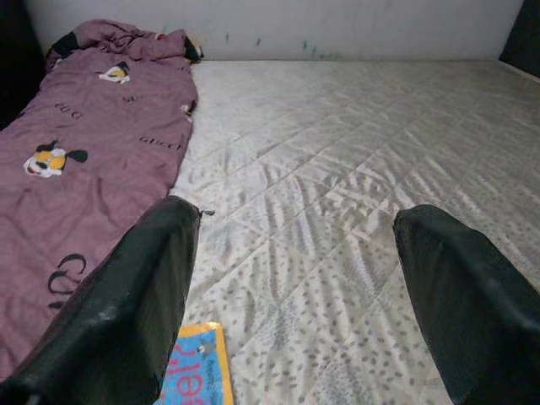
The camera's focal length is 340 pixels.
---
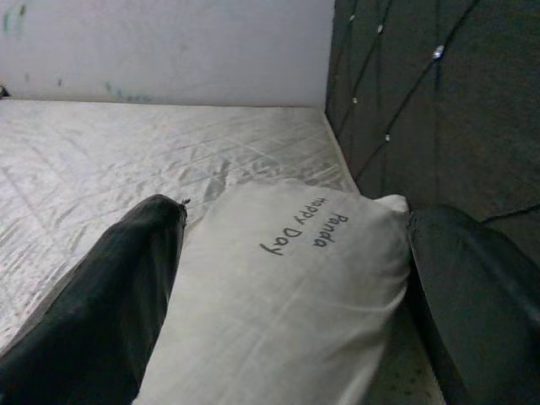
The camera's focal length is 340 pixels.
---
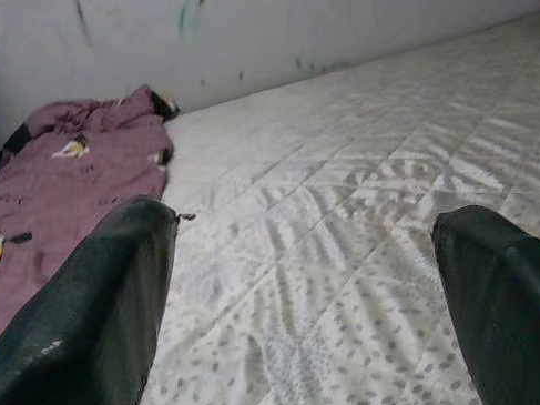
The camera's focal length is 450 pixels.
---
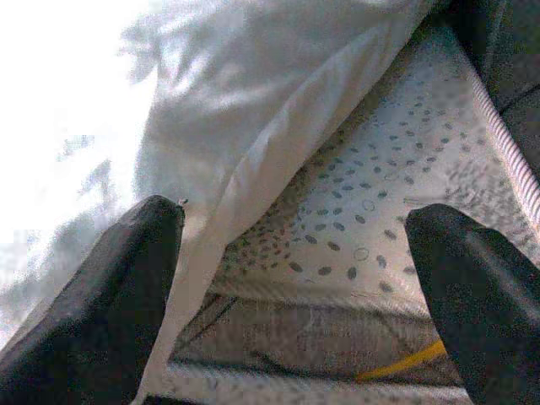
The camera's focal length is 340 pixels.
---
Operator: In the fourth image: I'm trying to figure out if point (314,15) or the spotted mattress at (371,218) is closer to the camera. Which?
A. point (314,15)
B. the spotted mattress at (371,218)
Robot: A.
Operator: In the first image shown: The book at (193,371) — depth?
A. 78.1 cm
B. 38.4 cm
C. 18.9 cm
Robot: B.
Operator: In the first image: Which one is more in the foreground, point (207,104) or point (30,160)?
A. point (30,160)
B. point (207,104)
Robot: A.
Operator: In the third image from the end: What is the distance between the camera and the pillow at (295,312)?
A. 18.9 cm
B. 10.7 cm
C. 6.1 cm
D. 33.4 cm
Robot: D.
